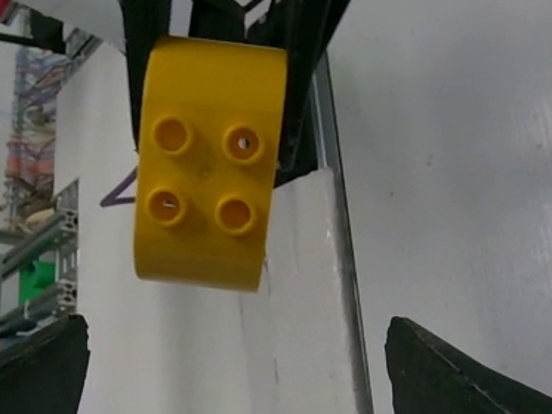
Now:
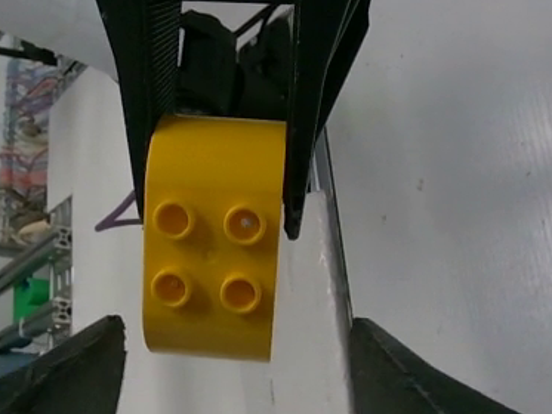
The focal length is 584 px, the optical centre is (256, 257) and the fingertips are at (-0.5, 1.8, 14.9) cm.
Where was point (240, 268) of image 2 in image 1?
[237, 189]
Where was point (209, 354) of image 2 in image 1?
[201, 282]
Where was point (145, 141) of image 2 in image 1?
[144, 56]
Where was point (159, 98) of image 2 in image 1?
[160, 14]
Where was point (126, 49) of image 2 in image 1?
out of view
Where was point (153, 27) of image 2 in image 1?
out of view
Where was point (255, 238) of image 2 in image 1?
[253, 158]
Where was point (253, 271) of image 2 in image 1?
[250, 192]
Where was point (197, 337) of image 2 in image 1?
[189, 263]
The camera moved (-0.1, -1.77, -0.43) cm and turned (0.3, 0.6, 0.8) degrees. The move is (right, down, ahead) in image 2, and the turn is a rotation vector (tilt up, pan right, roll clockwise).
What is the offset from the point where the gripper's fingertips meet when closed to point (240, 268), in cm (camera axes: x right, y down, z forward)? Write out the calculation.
In image 1: (237, 189)
Lens distortion: small
With the camera's turn undone = (237, 189) rotated by (-0.3, -0.6, -0.8) degrees = (230, 192)
Parallax in y = 192 - 268 = -76 px
Pixels from centre = 192 - 257 = -65 px
Depth = (focal length × move down - pixels from centre × move ahead) / parallax = (584 × (-1.77) - (-65) × (-0.43)) / (-76) = (-1033.68 - 27.95) / (-76) = -1061.63 / (-76) = 14.0 cm
Right of the camera = (x - centre x) × depth / focal length = (240 - 256) × 14.0 / 584 = -0.4 cm
Down from the camera = (y - centre y) × depth / focal length = (268 - 257) × 14.0 / 584 = 0.3 cm
From the fingertips = (right, down, depth) - fingertips = (-0.4, 0.3, 14.0) - (-0.5, 1.8, 14.9) = (0.1, -1.5, -0.9) cm
Would closing now pinch that exact spot? maybe
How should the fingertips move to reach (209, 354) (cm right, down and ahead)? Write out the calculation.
In image 1: (201, 282)
Lens distortion: small
With the camera's turn undone = (201, 282) rotated by (-0.3, -0.6, -0.8) degrees = (195, 286)
Parallax in y = 286 - 354 = -68 px
Pixels from centre = 286 - 257 = 29 px
Depth = (focal length × move down - pixels from centre × move ahead) / parallax = (584 × (-1.77) - 29 × (-0.43)) / (-68) = (-1033.68 - (-12.47)) / (-68) = -1021.21 / (-68) = 15.0 cm
Right of the camera = (x - centre x) × depth / focal length = (209 - 256) × 15.0 / 584 = -1.2 cm
Down from the camera = (y - centre y) × depth / focal length = (354 - 257) × 15.0 / 584 = 2.5 cm
From the fingertips = (right, down, depth) - fingertips = (-1.2, 2.5, 15.0) - (-0.5, 1.8, 14.9) = (-0.7, 0.7, 0.1) cm
Would closing now pinch that exact spot? yes
